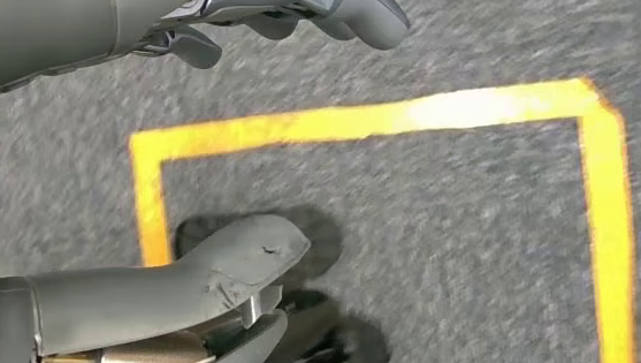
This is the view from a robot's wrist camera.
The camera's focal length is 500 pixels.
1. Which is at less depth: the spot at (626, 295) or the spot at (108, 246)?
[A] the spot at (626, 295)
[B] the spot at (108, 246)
A
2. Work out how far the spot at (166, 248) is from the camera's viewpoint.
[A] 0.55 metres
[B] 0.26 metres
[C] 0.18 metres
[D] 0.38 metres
B
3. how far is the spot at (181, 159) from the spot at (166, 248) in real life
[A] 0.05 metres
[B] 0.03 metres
A
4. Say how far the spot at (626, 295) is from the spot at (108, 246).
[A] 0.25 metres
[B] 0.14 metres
A
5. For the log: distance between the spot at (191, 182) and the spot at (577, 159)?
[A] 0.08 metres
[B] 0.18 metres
B
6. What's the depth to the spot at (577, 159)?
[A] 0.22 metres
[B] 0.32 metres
A
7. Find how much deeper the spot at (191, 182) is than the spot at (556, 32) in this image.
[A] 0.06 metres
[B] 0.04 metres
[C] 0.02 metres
B
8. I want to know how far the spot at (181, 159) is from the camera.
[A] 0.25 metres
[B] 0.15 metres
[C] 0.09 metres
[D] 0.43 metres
A
